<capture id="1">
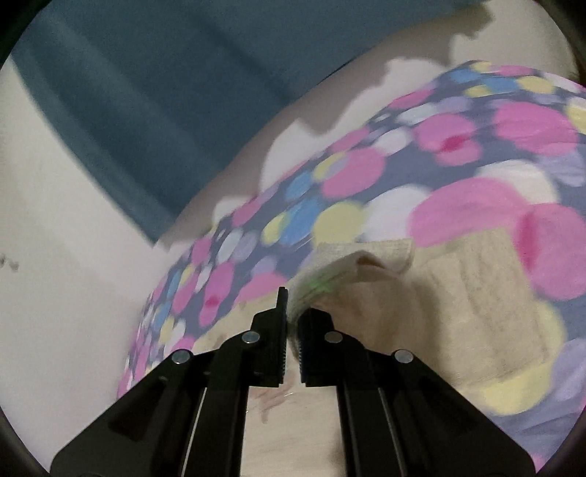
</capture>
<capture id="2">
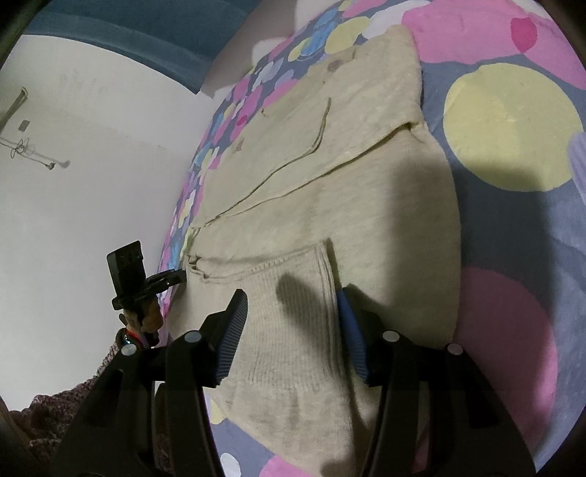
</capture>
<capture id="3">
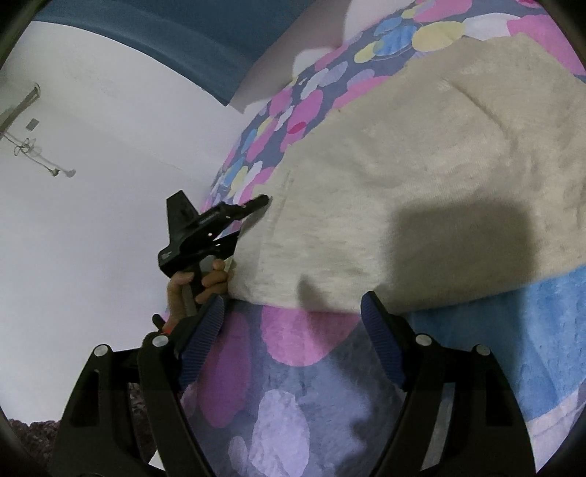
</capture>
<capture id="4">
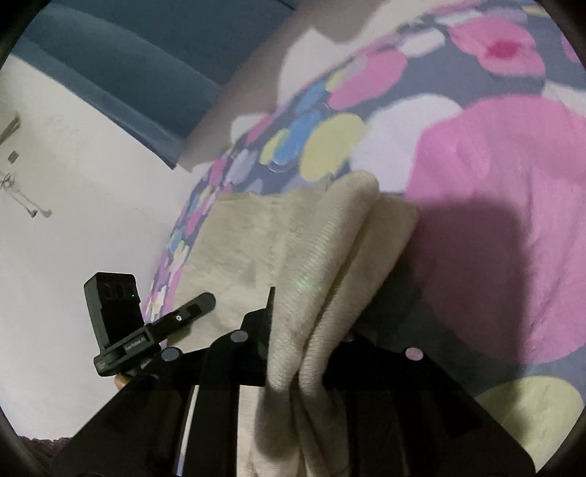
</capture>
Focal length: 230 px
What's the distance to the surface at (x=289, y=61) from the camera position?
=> Close to 0.442 m.
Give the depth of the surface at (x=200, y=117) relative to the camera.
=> Estimated at 0.501 m.
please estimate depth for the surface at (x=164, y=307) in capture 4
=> About 0.512 m.
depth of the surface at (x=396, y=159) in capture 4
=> That's 0.161 m.
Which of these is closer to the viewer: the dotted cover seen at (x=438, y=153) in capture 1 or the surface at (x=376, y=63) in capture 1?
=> The dotted cover seen at (x=438, y=153) in capture 1, it seems.
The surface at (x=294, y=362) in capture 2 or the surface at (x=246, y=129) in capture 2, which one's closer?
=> The closer one is the surface at (x=294, y=362) in capture 2.
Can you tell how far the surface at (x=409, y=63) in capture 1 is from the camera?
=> The depth is 0.458 m.
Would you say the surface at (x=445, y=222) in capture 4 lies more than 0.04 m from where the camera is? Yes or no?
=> Yes
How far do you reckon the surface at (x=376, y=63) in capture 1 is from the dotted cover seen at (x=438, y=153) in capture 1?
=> roughly 0.403 m
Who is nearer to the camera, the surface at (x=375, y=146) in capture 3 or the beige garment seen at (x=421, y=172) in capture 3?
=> The beige garment seen at (x=421, y=172) in capture 3.
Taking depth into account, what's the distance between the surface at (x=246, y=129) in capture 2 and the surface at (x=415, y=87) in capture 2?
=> Somewhere around 0.378 m.
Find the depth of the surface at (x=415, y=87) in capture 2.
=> Its depth is about 0.118 m.
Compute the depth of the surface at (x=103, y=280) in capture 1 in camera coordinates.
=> Estimated at 0.896 m.
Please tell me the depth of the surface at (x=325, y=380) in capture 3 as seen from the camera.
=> Roughly 0.128 m from the viewpoint.
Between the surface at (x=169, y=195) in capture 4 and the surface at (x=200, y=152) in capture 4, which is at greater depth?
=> The surface at (x=169, y=195) in capture 4 is further away.
